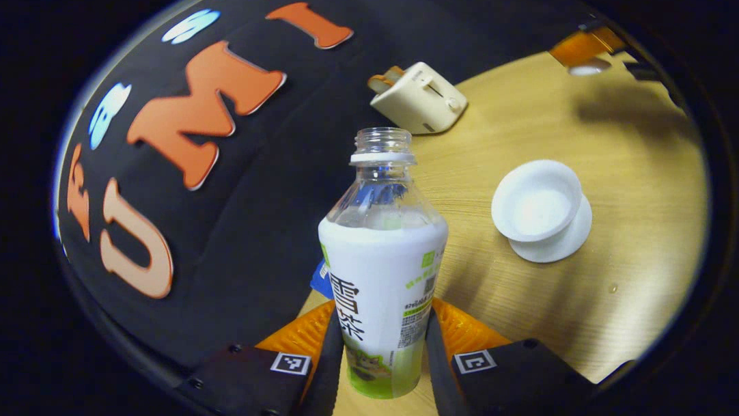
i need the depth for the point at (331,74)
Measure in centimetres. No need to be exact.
41 cm
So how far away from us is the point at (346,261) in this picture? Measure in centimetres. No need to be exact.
8 cm
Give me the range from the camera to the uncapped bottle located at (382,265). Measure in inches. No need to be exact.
3 in
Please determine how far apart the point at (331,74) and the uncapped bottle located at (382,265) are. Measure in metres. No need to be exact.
0.51 m
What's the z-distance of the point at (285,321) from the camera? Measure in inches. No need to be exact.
19 in
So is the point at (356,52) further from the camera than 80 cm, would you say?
nope
